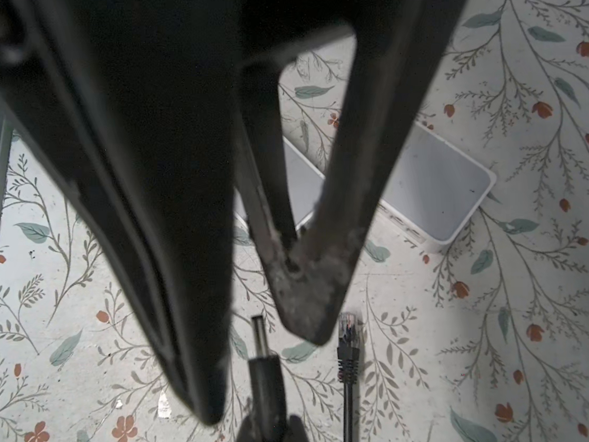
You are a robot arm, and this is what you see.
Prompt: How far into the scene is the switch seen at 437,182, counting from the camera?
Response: 27.0 centimetres

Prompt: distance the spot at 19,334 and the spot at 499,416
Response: 34.9 centimetres

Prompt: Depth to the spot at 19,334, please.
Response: 26.0 centimetres

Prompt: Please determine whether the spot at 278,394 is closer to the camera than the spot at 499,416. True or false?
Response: True

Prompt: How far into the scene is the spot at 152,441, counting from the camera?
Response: 23.4 centimetres

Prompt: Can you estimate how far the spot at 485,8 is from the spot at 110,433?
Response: 46.2 centimetres

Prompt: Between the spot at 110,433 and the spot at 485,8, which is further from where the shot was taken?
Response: The spot at 485,8

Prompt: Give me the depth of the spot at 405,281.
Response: 26.8 centimetres

